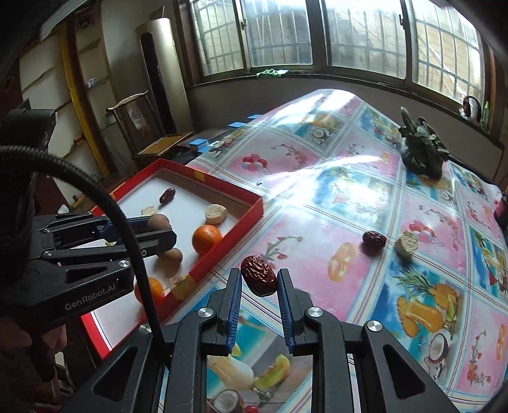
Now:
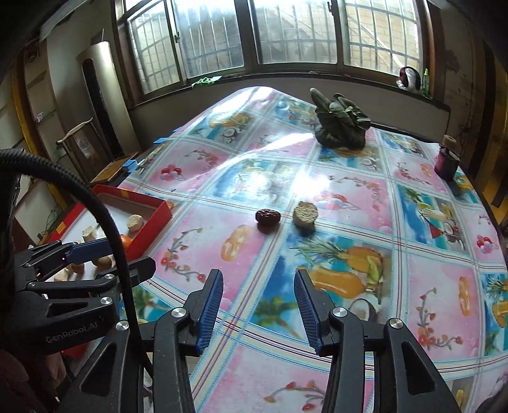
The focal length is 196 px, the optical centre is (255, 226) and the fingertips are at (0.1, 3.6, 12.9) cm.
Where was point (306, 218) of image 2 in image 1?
[409, 249]
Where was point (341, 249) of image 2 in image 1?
[431, 284]
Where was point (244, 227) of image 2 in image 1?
[349, 246]
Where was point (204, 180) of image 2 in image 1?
[295, 180]
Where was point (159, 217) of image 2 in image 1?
[253, 214]
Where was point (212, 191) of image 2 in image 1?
[308, 195]
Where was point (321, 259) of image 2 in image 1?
[417, 291]
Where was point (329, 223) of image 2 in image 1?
[423, 256]
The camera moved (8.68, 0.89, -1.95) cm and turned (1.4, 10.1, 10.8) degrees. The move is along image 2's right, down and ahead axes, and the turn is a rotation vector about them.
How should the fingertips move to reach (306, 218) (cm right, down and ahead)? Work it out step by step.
Same point in image 1: (409, 249)
Lens distortion: too large to triangulate
Depth ≈ 22.0 cm
Right of the camera ≈ 5.9 cm
Down from the camera ≈ -0.8 cm
Offset = (right, down, depth) - fingertips = (5.9, -0.8, 22.0) - (0.1, 3.6, 12.9) = (5.8, -4.4, 9.1) cm
Is that point where the fingertips would close? no
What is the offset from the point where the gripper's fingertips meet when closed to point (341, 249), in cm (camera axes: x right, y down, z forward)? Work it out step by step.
Same point in image 1: (431, 284)
Lens distortion: too large to triangulate
Depth ≈ 20.1 cm
Right of the camera ≈ 9.5 cm
Down from the camera ≈ 2.6 cm
Offset = (right, down, depth) - fingertips = (9.5, 2.6, 20.1) - (0.1, 3.6, 12.9) = (9.4, -1.0, 7.2) cm
Is that point where the fingertips would close? no
